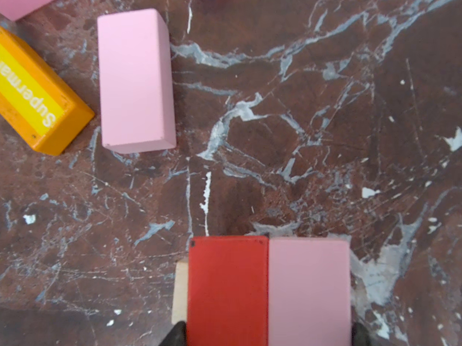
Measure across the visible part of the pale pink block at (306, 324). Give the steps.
Actual span: about 2.9 cm
Endpoints: (268, 324), (351, 324)
Span in pixels = 351 - 268 = 83 px
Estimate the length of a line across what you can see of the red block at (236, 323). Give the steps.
Actual span: about 2.9 cm
Endpoints: (187, 323), (267, 323)
Span in pixels = 267 - 187 = 80 px
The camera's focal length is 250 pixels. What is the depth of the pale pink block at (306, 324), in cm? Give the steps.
Distance = focal length * actual span / span in pixels = 250 * 2.9 / 83 = 8.7 cm
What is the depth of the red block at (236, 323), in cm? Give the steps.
Distance = focal length * actual span / span in pixels = 250 * 2.9 / 80 = 9.1 cm
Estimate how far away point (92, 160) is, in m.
0.130
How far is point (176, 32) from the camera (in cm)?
13.3
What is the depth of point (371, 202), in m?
0.122
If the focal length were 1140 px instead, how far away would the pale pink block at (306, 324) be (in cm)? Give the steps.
Distance = focal length * actual span / span in pixels = 1140 * 2.9 / 83 = 39.8 cm
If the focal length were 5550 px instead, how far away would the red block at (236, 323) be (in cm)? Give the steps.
Distance = focal length * actual span / span in pixels = 5550 * 2.9 / 80 = 201.2 cm
